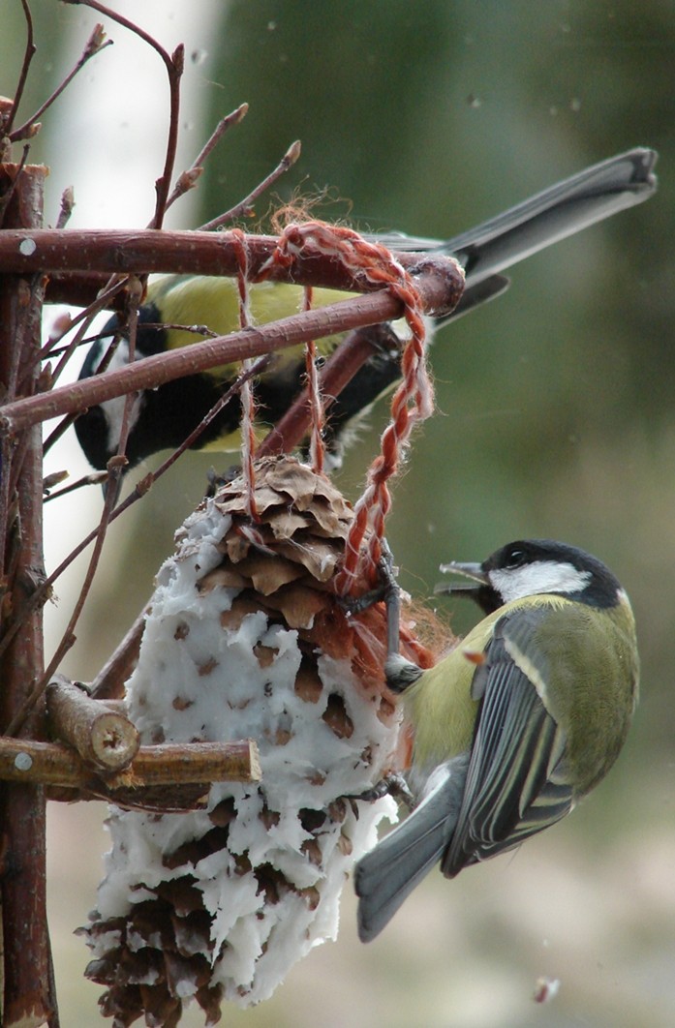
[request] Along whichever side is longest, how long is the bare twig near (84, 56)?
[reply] About 3.2 cm
